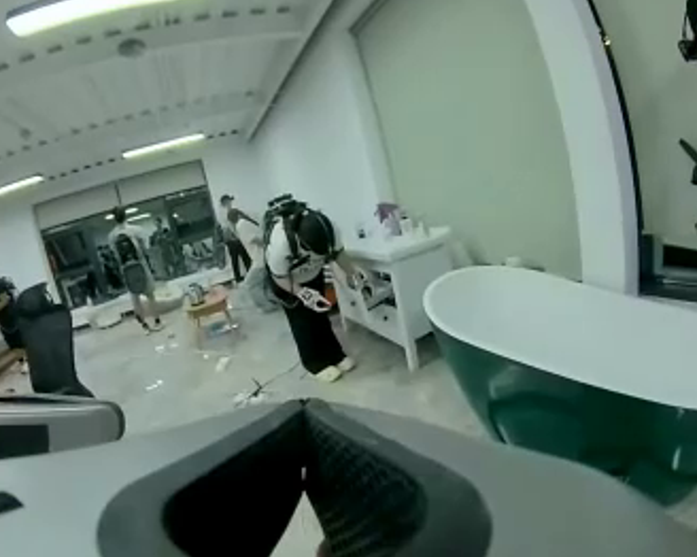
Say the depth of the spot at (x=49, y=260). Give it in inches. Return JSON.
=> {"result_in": 134.8}
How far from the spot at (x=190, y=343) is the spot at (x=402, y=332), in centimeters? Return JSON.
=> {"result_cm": 243.4}
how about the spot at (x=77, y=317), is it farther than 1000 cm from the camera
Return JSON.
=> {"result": false}
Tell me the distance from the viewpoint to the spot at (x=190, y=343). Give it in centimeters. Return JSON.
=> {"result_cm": 326.0}
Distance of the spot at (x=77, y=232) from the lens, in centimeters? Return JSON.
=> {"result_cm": 353.8}
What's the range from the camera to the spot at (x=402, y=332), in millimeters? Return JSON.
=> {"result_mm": 2015}
